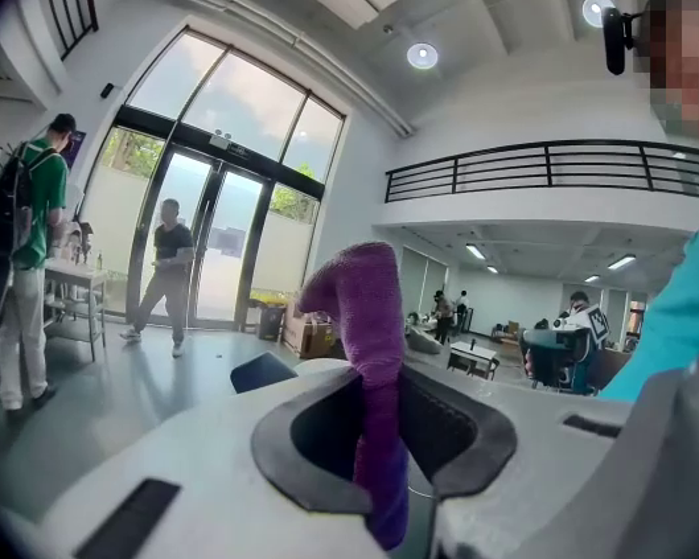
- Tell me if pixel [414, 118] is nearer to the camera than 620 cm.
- yes
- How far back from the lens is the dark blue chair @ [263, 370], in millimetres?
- The camera is 801 mm from the dark blue chair @ [263, 370].
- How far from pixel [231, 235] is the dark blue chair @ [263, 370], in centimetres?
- About 255.2 cm apart.
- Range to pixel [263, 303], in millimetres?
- Maybe 2800 mm.
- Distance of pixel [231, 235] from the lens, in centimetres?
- Approximately 271.3 cm.
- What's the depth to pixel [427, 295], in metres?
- Pixel [427, 295] sits about 6.182 m away.
